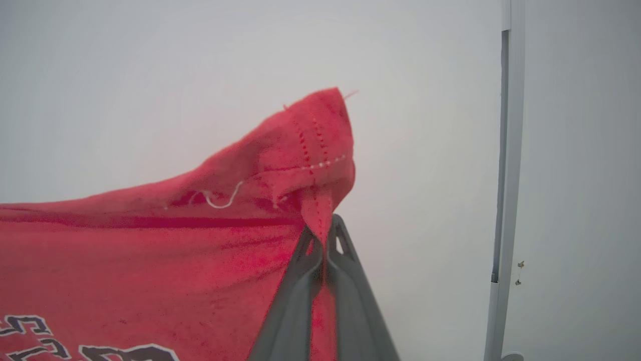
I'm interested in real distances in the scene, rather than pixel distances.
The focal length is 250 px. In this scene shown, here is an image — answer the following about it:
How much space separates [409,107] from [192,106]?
317 millimetres

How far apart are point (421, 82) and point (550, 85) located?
0.203 meters

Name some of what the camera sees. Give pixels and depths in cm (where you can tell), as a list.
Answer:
- garment (150, 250)
- pale vertical post (503, 151): 33.4 cm

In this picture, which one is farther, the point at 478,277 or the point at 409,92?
the point at 478,277

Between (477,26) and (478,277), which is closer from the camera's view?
(477,26)

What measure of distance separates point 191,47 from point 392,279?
463mm

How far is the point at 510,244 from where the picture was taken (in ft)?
1.234

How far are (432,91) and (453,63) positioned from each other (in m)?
0.040

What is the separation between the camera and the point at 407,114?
12.41 inches

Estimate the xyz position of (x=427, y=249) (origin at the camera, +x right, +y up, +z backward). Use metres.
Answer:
(0.160, -0.103, -0.369)

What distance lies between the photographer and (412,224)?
0.358 m

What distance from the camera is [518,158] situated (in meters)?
0.341

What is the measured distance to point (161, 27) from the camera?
0.362m

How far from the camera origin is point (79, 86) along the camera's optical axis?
38.5cm

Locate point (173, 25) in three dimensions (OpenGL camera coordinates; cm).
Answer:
(-21.8, 23.2, -36.1)

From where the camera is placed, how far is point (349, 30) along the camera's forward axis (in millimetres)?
313

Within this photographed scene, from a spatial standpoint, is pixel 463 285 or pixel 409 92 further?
pixel 463 285

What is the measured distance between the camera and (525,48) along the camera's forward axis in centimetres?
31.8
